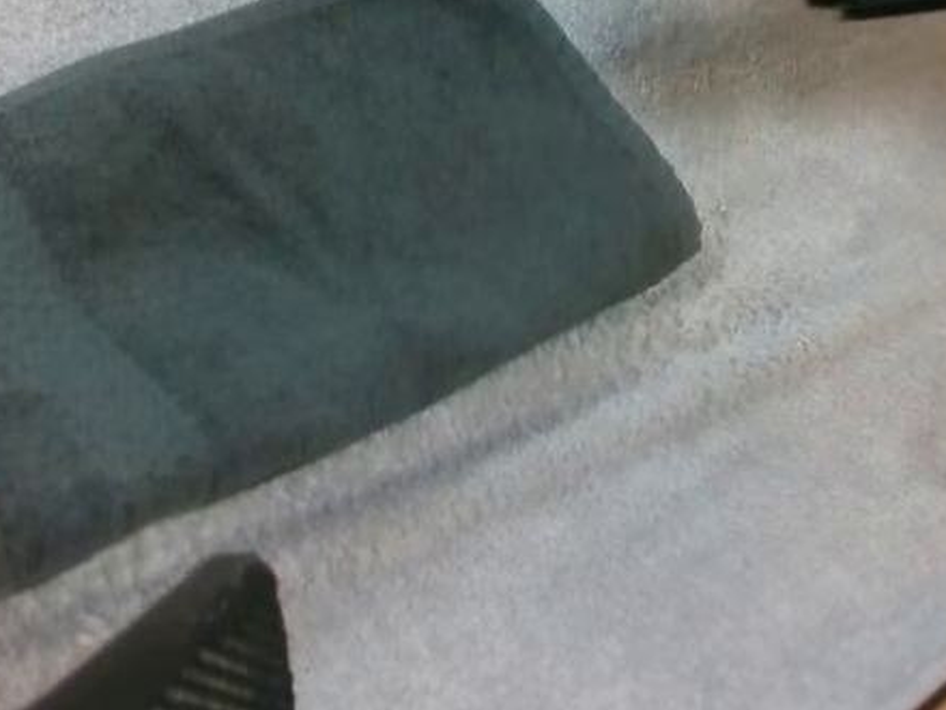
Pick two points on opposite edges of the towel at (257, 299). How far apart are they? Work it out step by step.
Physical span: about 14.6 cm
Endpoints: (143, 41), (325, 452)
Span in the image = sqrt((325 - 143)^2 + (452 - 41)^2) = 449 px
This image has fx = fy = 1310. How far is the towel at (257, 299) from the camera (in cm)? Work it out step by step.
Distance = focal length * physical span / span in the image = 1310 * 14.6 / 449 = 42.6 cm
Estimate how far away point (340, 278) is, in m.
0.423
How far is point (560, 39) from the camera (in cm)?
51.3
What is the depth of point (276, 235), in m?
0.418
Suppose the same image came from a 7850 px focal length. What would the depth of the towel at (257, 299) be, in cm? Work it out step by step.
Distance = focal length * physical span / span in the image = 7850 * 14.6 / 449 = 255.3 cm
